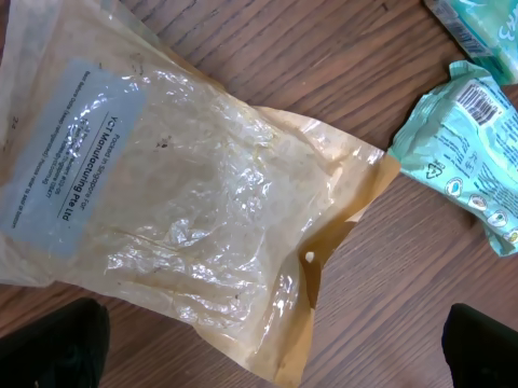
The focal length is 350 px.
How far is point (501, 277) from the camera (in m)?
0.284
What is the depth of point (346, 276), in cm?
24.6
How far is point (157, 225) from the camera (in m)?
0.158
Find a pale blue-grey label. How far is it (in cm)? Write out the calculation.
Location: (85, 122)
Edges: (28, 242), (109, 73)
Span in pixels = √((109 - 28)² + (242 - 73)²) = 187 px
Physical span ≈ 7.8 cm
Distance = focal length · physical span / span in pixels = 350 · 7.8 / 187 = 14.6 cm
